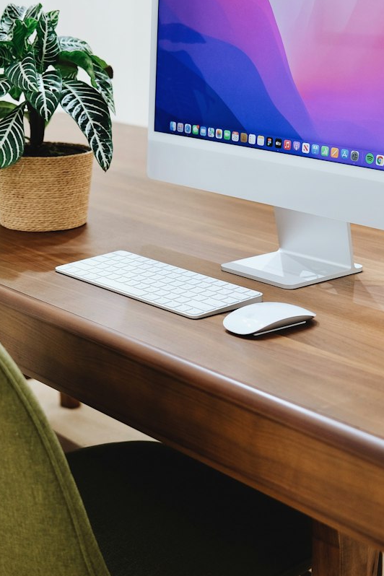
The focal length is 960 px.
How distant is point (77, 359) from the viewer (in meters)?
1.18

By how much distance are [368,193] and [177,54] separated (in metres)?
0.40

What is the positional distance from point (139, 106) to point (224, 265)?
325cm

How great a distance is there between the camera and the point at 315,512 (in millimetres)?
915

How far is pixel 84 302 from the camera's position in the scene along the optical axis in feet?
4.06

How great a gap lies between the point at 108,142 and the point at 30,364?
401 mm

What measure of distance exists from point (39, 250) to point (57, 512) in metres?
0.62

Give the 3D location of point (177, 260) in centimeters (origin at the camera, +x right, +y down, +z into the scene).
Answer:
(-2, -4, 142)

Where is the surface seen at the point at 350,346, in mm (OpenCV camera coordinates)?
(180, 66, 1089)

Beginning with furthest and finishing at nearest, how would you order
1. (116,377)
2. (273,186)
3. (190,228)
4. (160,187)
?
(160,187)
(190,228)
(273,186)
(116,377)

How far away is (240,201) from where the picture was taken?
6.02ft

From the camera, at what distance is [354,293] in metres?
1.28

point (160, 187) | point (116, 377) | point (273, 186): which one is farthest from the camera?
point (160, 187)

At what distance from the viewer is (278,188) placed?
4.36 ft

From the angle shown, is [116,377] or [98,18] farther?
[98,18]

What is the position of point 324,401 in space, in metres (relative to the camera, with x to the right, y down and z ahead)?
(0.13, 0.11, 0.93)

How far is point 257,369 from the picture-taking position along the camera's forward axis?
3.34 ft

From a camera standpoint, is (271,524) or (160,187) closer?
(271,524)

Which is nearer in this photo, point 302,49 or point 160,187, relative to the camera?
point 302,49

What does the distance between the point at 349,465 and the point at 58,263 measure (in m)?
0.67

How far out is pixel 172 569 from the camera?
1.15 meters

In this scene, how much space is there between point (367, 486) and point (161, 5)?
0.87 metres

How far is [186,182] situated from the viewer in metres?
1.46
